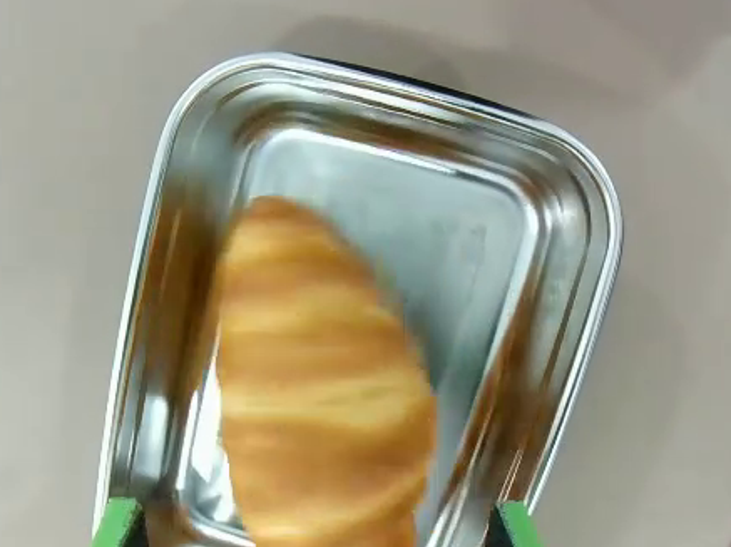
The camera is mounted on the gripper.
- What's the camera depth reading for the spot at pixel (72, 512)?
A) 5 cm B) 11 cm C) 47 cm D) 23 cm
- D) 23 cm
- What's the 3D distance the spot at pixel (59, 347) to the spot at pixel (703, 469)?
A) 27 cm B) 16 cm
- A) 27 cm
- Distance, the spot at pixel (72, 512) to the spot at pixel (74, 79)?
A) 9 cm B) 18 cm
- B) 18 cm
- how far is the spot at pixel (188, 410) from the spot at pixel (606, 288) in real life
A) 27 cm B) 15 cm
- B) 15 cm
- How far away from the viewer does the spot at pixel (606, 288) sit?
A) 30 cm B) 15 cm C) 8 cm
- B) 15 cm
